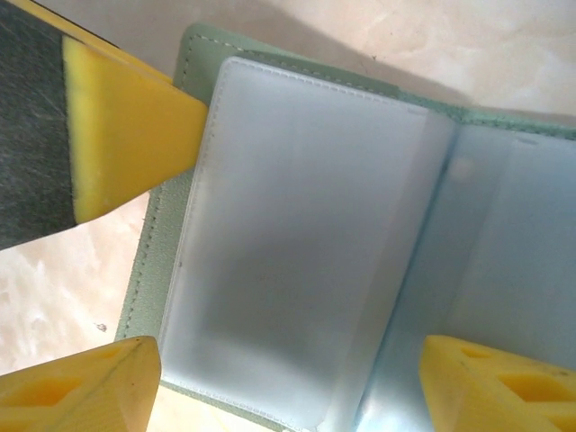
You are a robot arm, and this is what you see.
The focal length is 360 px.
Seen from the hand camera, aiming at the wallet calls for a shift up.
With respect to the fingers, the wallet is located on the right.
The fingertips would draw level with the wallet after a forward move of 13 millimeters.
